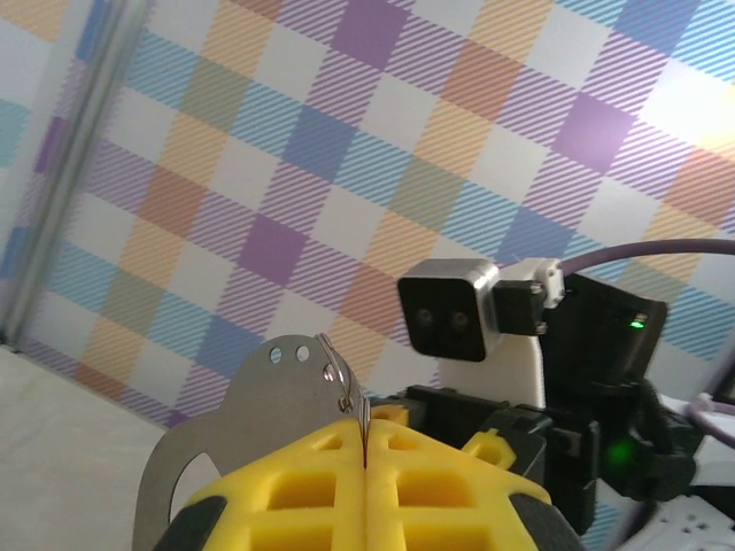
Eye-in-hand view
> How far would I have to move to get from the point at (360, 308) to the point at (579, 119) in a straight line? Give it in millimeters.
They're about 416 millimeters apart.
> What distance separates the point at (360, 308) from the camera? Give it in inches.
Depth: 27.4 inches.
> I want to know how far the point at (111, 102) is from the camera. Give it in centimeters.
About 68.5 centimeters from the camera.
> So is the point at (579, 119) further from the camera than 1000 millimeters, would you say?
No.
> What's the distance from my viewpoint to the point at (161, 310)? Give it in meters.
0.724 meters from the camera.
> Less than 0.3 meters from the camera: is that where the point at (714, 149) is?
No.
